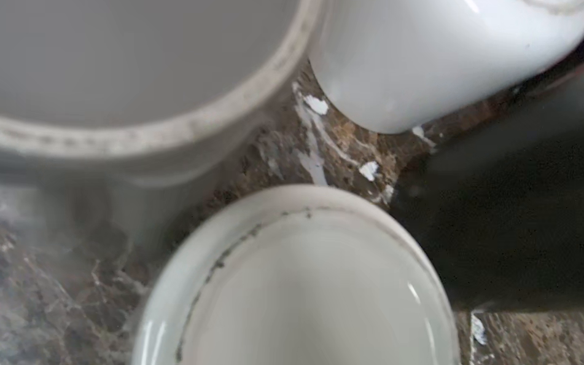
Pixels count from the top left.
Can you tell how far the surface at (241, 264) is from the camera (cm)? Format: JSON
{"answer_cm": 8.4}
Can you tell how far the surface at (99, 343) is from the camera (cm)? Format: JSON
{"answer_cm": 14.0}
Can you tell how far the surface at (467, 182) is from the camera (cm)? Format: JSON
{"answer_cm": 16.2}
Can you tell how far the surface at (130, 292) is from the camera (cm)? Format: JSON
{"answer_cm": 14.9}
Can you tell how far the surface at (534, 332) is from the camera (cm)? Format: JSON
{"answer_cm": 22.0}
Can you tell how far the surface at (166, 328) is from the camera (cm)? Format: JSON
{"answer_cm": 7.9}
